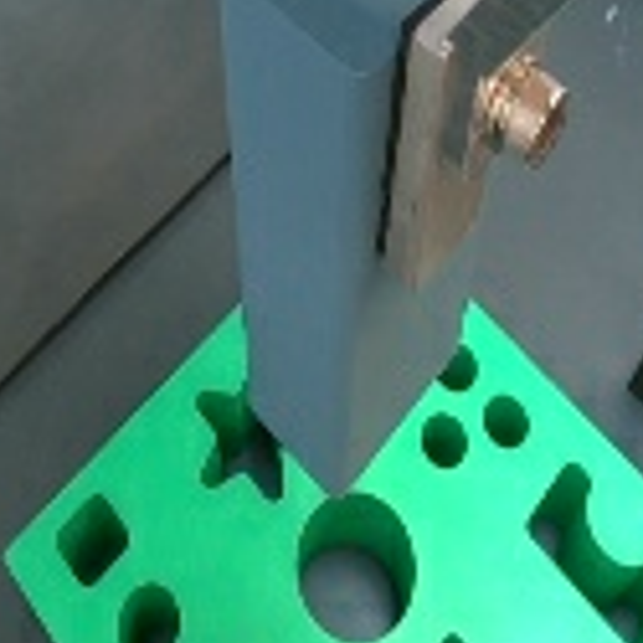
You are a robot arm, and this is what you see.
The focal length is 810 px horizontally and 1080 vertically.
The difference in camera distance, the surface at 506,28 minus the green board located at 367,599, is -28 cm.
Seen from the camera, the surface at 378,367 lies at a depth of 17 cm.
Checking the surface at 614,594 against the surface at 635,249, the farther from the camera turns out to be the surface at 635,249.
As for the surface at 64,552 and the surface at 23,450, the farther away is the surface at 23,450.
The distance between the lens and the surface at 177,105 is 48 cm.
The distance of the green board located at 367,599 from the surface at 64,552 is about 15 cm.
